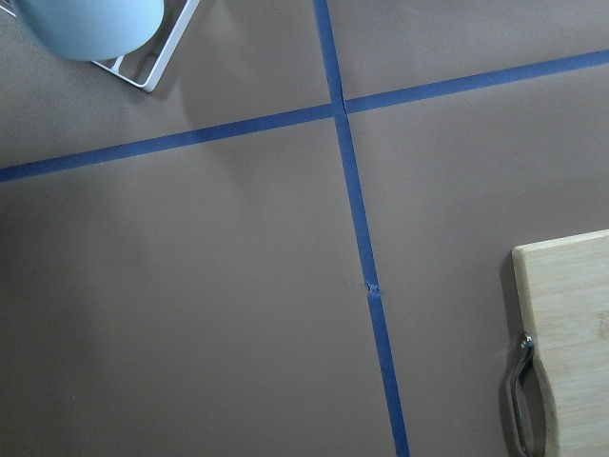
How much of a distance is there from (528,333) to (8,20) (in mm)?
433

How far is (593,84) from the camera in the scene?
0.312 metres

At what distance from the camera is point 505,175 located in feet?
1.035

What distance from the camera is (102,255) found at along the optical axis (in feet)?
1.058

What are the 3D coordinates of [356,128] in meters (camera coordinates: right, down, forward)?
(0.037, -0.073, 0.315)

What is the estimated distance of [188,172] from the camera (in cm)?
31.9

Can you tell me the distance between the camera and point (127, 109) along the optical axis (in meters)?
0.318

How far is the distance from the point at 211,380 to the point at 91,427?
0.097 metres

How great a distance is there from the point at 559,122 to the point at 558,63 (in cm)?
4.2

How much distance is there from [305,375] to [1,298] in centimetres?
23.1

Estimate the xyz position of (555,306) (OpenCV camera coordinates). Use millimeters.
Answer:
(172, 51, 303)

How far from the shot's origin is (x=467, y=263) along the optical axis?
1.045ft

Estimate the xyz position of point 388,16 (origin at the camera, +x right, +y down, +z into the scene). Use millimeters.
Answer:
(59, -151, 312)

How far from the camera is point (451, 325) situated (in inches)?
12.62

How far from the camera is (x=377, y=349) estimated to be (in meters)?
0.322

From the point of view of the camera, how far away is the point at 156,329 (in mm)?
324

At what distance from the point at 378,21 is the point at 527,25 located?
0.105 metres

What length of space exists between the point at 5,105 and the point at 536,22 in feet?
1.260
